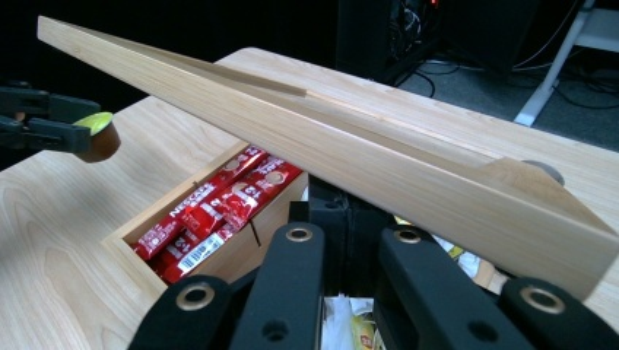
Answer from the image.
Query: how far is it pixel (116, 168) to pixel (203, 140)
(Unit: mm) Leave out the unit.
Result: 116
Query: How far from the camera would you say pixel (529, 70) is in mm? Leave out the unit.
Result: 1652
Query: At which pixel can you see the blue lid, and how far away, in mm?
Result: No blue lid visible.
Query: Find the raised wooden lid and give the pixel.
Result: (307, 137)
